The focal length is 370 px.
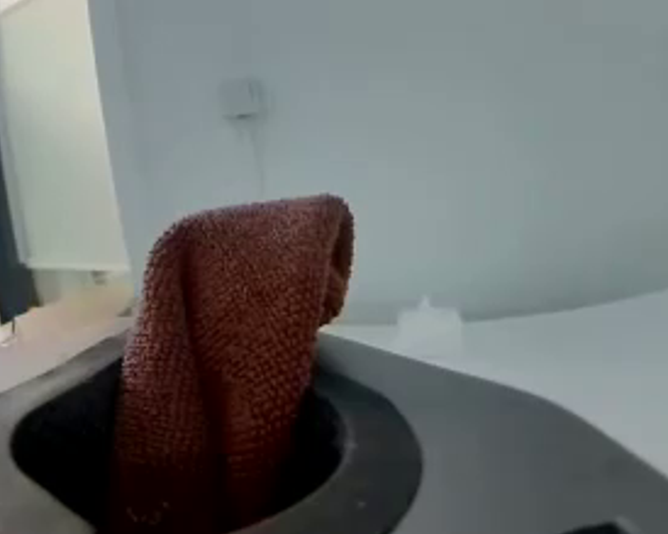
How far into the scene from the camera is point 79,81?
1030 mm

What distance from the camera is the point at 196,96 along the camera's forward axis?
726 millimetres

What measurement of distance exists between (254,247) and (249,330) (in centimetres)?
1.9

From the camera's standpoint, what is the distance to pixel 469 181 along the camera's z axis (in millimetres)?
757

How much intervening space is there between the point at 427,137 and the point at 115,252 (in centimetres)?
113.0

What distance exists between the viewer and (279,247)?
8.8 cm

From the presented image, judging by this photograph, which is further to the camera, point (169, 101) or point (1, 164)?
point (1, 164)

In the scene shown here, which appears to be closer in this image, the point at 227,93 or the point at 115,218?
the point at 227,93

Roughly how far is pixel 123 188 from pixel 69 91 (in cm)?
71.7

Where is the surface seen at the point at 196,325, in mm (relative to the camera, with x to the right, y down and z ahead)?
(-30, 14, 83)

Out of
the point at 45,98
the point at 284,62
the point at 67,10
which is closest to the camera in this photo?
the point at 284,62

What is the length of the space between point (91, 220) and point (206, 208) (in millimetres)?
729

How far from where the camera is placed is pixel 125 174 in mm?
782

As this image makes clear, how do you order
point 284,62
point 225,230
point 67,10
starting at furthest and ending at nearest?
point 67,10 → point 284,62 → point 225,230

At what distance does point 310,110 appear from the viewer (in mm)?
726

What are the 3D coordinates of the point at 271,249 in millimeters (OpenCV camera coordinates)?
(-14, -4, 87)

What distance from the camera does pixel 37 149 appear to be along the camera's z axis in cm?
113.9

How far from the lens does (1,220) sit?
47.04 inches

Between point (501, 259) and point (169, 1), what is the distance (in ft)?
3.053

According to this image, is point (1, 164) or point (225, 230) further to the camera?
point (1, 164)

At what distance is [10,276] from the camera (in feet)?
4.156

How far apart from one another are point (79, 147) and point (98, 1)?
666 mm

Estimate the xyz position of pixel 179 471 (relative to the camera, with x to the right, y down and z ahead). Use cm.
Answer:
(-3.1, 4.9, 8.1)
